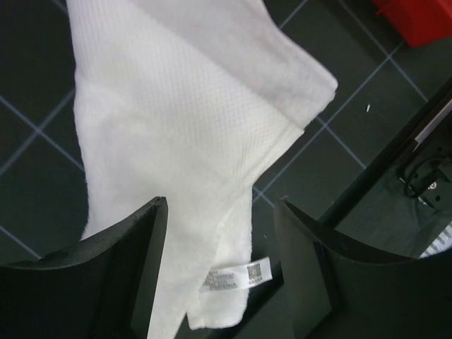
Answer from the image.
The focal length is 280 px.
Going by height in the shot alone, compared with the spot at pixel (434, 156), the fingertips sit lower.
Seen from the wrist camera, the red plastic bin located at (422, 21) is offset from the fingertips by 192 millimetres to the right.
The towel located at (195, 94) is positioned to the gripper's left.
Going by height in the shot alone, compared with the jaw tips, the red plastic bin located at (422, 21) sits higher.
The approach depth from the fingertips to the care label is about 21 millimetres.
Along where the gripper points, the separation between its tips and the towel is 120 millimetres.
